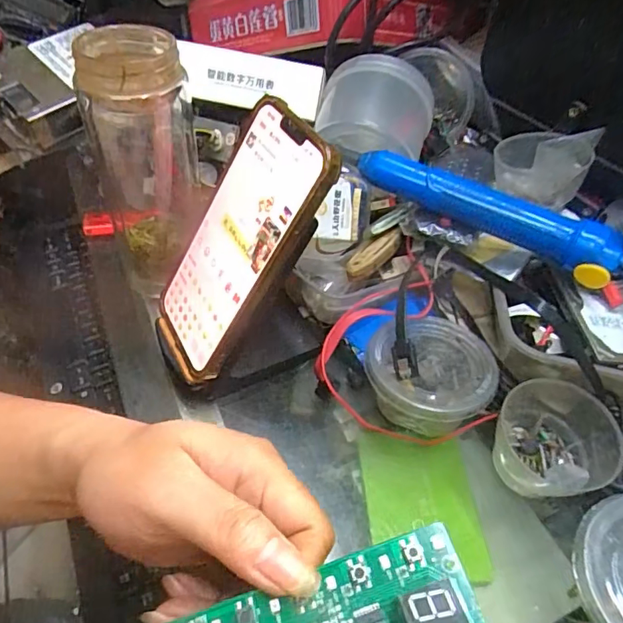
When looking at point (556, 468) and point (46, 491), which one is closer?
point (46, 491)

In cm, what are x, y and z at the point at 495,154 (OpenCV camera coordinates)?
(13.6, -11.6, 37.5)

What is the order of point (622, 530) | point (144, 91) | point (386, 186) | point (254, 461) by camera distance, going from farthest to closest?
point (386, 186) > point (144, 91) > point (622, 530) > point (254, 461)

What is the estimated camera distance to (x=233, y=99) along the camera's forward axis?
404 millimetres

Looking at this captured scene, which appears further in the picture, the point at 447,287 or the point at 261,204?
the point at 447,287

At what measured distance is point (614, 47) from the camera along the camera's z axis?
0.342 meters

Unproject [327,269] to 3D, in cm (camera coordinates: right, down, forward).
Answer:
(1.1, -2.8, 34.9)

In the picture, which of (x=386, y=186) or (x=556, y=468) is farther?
(x=386, y=186)

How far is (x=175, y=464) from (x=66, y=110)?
1.353 ft

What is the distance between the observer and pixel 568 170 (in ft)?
1.169

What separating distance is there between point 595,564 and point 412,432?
12.0 centimetres

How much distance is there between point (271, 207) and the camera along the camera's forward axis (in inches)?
11.03

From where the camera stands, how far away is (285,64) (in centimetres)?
39.2

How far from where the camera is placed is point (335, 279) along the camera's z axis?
0.354 metres

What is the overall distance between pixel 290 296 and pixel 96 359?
21.7cm

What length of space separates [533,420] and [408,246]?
0.146 m

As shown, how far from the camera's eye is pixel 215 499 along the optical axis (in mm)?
198

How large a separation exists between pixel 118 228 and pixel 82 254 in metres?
0.157

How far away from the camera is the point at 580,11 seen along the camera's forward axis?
0.359 metres

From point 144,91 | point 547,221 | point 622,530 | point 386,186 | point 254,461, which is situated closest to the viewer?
point 254,461

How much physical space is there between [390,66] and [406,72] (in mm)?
13

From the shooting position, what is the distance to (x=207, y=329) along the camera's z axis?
31.6cm

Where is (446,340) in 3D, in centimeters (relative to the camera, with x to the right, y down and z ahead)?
(8.9, 1.9, 33.4)
